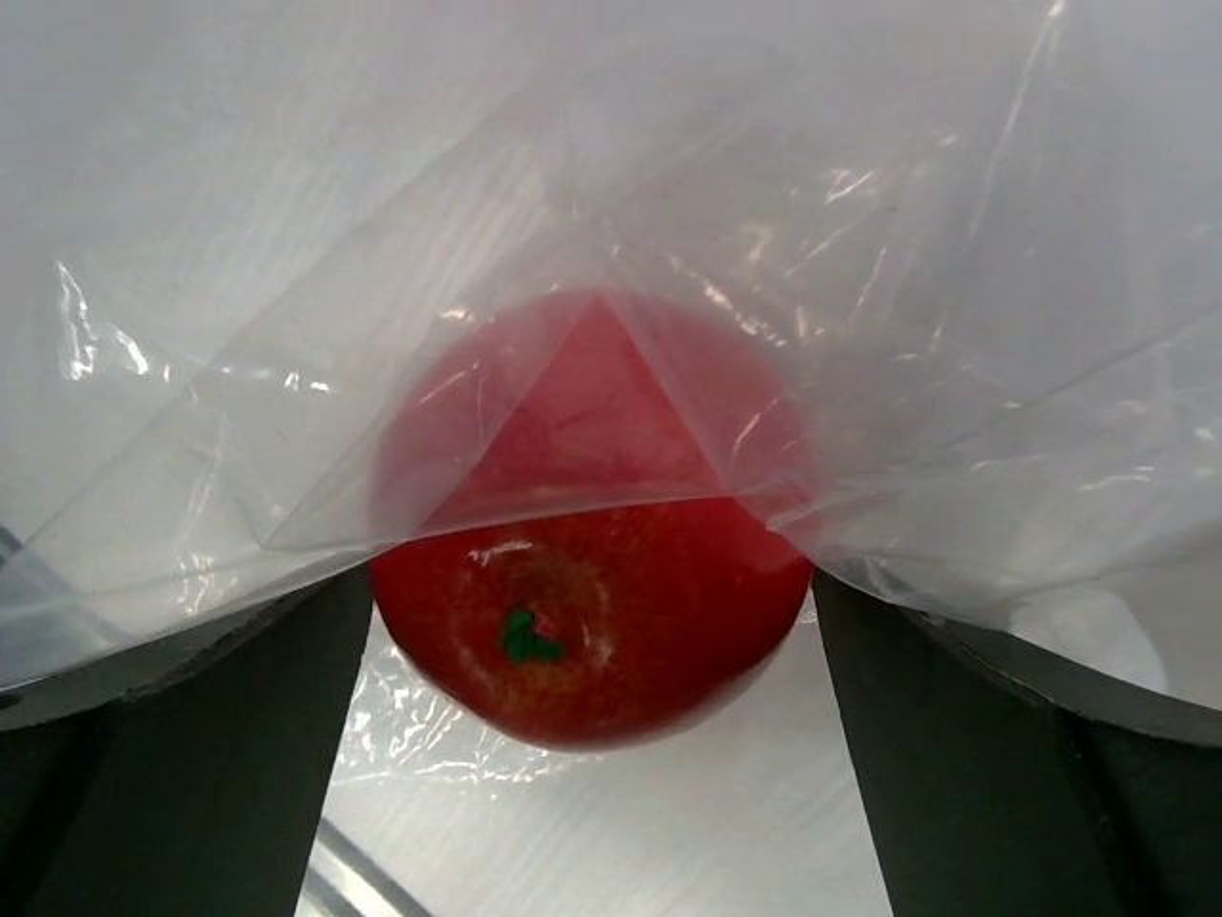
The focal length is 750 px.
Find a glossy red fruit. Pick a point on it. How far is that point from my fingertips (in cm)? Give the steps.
Where the fingertips would meet: pixel (592, 566), depth ≈ 14.9 cm
Glossy red fruit: pixel (587, 629), depth ≈ 11.6 cm
Forward = object depth - fingertip depth = 11.6 - 14.9 = -3.3 cm
Right of the fingertips ≈ 0.0 cm
Down from the fingertips ≈ 0.5 cm
Straight-line distance = √(forward² + right² + down²) = √((-3.3)² + 0.0² + 0.5²) = 3.3 cm
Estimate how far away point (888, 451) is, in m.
0.16
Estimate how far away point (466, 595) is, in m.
0.12
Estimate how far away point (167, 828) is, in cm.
8.0
